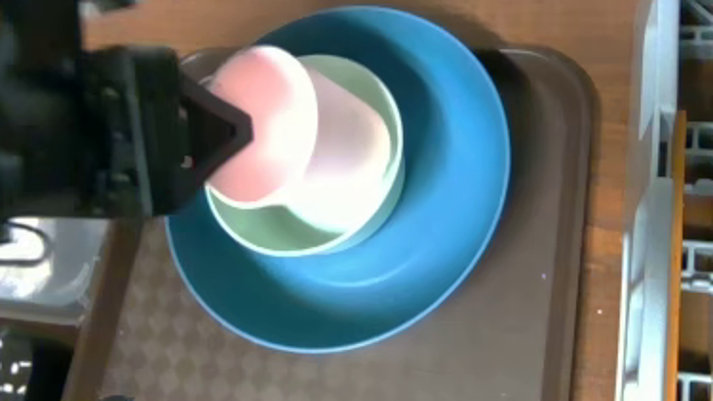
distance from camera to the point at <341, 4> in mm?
443 millimeters
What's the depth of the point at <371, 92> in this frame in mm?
348 millimeters
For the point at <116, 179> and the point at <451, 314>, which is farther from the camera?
the point at <451, 314>
